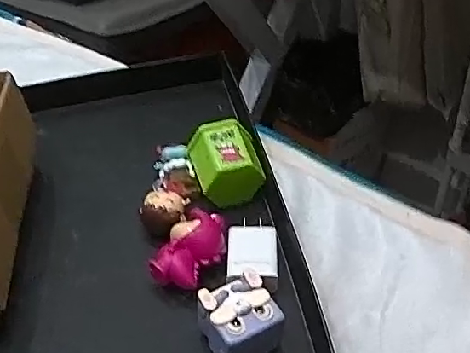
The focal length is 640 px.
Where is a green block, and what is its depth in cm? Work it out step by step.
Position in the image: (227, 164)
Edges: (209, 120), (241, 205)
Size in pixels = √((241 - 209)² + (205 - 120)²) = 91 px
Real size ≈ 7.4 cm
Distance from the camera = focal length · real size / size in pixels = 640 · 7.4 / 91 = 52.0 cm
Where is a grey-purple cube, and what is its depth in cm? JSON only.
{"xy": [240, 324], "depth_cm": 39.5}
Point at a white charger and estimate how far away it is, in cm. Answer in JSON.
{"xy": [253, 253], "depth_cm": 45.5}
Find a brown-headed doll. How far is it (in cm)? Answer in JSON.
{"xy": [163, 211], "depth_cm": 48.3}
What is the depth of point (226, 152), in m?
0.492
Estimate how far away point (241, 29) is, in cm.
85.3
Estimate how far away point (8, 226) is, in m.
0.464
